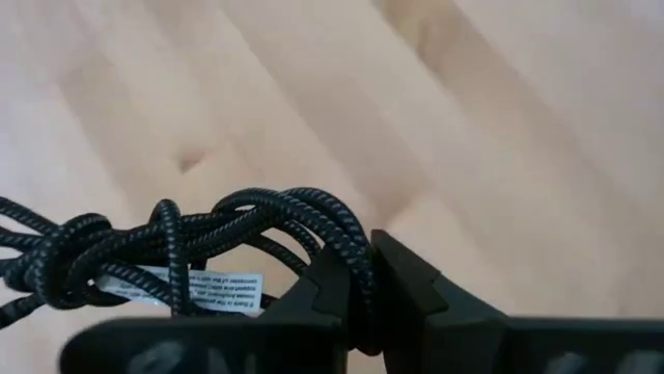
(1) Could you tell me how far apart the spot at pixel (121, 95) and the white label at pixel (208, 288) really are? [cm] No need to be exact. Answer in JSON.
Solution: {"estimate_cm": 20}
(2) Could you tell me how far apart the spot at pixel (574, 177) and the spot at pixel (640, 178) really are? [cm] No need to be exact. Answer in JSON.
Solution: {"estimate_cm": 4}
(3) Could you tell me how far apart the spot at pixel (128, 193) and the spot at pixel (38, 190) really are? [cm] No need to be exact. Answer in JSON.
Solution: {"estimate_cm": 7}
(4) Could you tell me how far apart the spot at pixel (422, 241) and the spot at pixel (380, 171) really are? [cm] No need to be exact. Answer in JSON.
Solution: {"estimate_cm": 5}
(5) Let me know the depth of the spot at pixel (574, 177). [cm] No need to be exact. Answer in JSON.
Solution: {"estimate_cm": 20}
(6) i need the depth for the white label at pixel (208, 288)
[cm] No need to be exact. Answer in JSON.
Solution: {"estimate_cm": 10}
